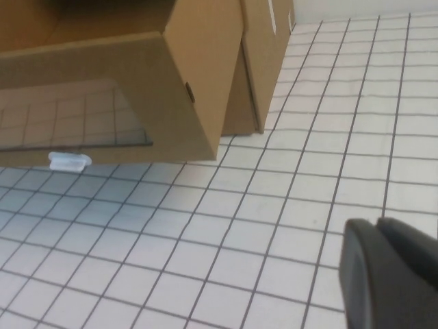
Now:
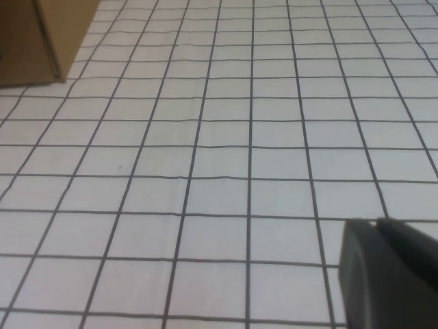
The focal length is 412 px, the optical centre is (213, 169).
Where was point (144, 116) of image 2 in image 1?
[333, 171]
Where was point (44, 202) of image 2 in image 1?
[256, 246]
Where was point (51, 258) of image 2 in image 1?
[266, 297]
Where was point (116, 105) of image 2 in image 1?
[307, 159]
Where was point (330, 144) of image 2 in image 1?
out of view
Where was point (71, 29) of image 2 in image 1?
[268, 85]
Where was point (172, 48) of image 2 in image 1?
[357, 99]
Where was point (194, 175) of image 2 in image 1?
hidden
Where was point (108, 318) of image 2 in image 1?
out of view
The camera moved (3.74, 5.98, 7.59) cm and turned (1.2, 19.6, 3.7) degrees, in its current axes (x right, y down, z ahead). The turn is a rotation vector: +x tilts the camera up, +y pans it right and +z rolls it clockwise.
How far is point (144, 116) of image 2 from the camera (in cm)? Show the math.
Same point in image 1: (333, 171)
Lens distortion: small
Without the rotation = (333, 171) rotated by (-1.2, -19.6, -3.7) degrees = (189, 176)
Disparity in y = 176 − 116 = 60 px
Pixels from centre = 176 − 169 = 7 px
Depth = (focal length × move down − pixels from centre × move ahead) ÷ disparity = (412 × 5.98 − 7 × 7.59) ÷ 60 = (2463.76 − 53.13) ÷ 60 = 2410.63 ÷ 60 = 40.2 cm
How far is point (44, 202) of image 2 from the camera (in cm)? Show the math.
Same point in image 1: (256, 246)
Lens distortion: small
Without the rotation = (256, 246) rotated by (-1.2, -19.6, -3.7) degrees = (118, 258)
Disparity in x = 118 − 44 = 74 px
Pixels from centre = 118 − 213 = -95 px
Depth = (focal length × move right − pixels from centre × move ahead) ÷ disparity = (412 × 3.74 − (-95) × 7.59) ÷ 74 = (1540.88 − (-721.05)) ÷ 74 = 2261.93 ÷ 74 = 30.6 cm
